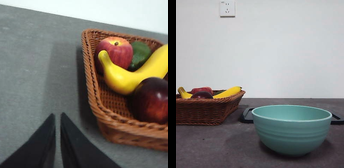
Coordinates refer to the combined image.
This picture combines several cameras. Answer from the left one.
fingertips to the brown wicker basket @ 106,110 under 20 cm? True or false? True
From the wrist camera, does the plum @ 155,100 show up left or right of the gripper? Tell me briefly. Right, judging by the image.
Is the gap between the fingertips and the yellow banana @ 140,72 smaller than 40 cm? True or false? True
